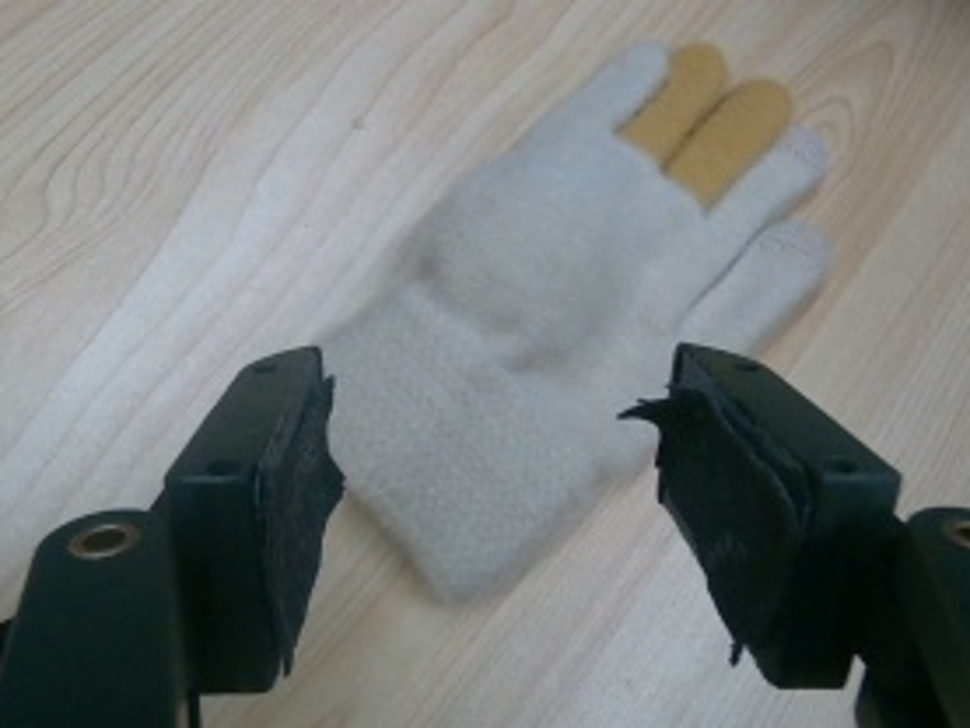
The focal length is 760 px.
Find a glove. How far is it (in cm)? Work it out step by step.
Location: (604, 250)
Opposite edges: (456, 187), (652, 382)
Size in the image = √((652 - 456)² + (382 - 187)²) = 276 px
True size ≈ 7.5 cm
Distance = focal length × true size / size in the image = 760 × 7.5 / 276 = 20.7 cm
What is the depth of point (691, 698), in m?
0.19
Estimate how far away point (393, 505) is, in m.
0.18
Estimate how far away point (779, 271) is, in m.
0.23
